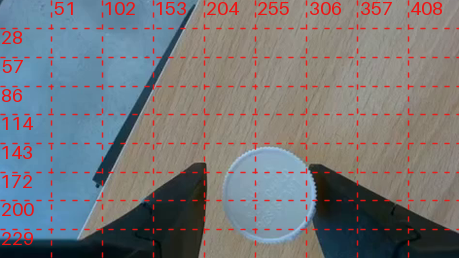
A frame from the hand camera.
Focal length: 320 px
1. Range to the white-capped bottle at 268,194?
8.1 centimeters.
